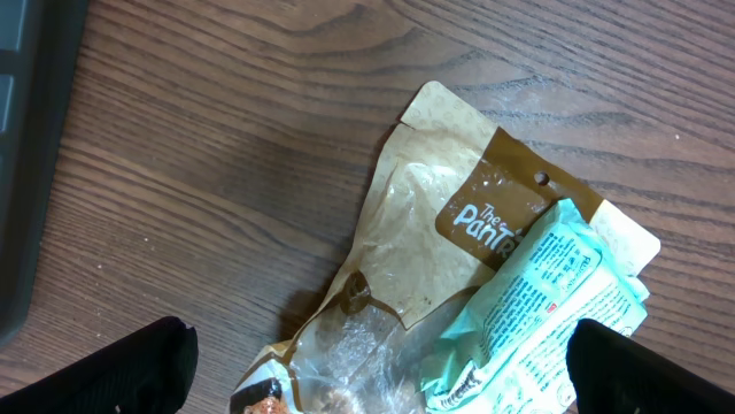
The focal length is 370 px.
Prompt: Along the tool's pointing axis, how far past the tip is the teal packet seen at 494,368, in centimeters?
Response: 5.1 cm

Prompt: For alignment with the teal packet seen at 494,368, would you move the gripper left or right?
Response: Right

